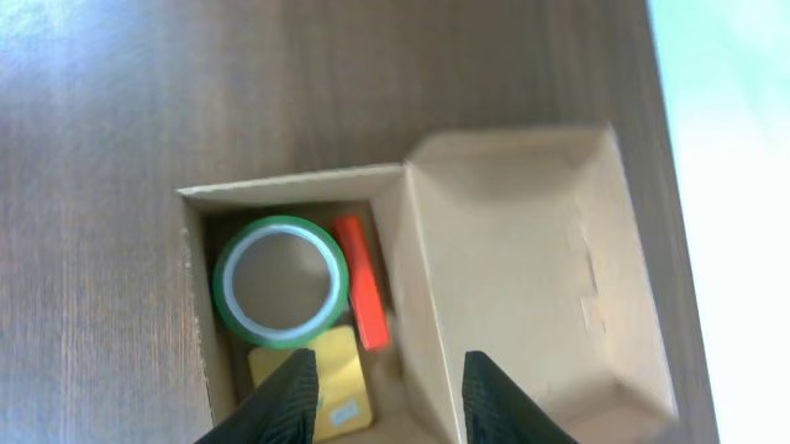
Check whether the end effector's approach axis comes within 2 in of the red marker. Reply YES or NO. NO
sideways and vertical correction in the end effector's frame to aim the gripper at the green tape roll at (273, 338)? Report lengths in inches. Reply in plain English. The gripper should go 3.2 in to the left and 4.4 in down.
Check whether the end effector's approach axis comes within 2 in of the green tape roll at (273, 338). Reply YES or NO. NO
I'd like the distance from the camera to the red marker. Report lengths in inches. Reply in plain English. About 11.8 in from the camera.
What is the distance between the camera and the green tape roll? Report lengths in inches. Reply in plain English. 10.6 in.
